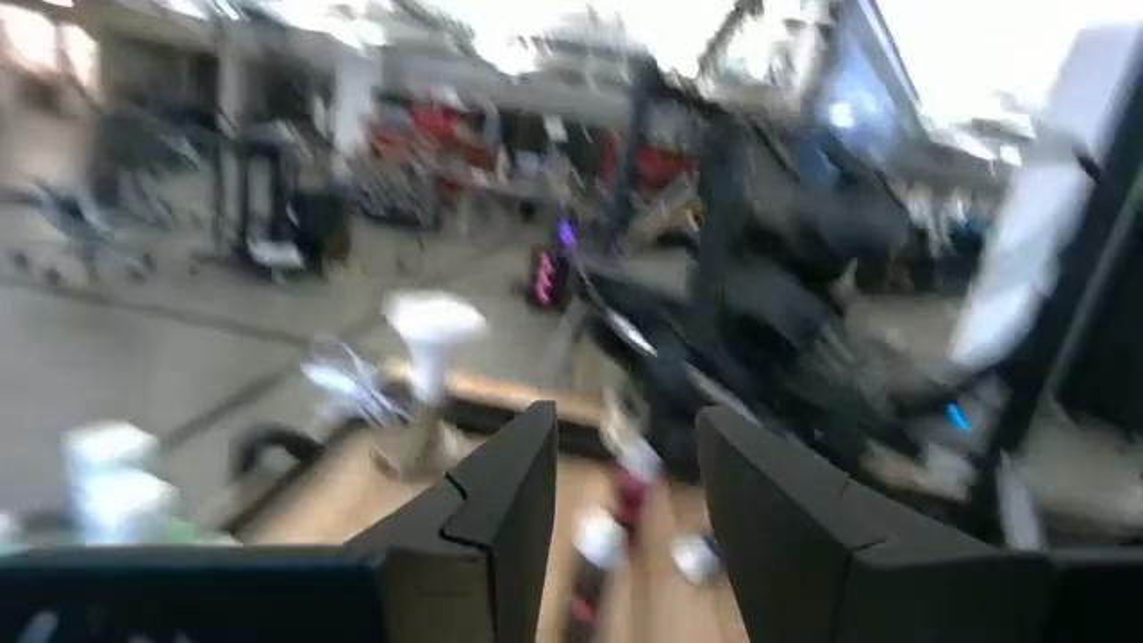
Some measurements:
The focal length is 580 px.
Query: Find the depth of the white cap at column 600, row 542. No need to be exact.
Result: Approximately 39 cm.
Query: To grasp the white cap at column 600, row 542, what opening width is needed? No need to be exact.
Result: The white cap at column 600, row 542: about 4 cm.
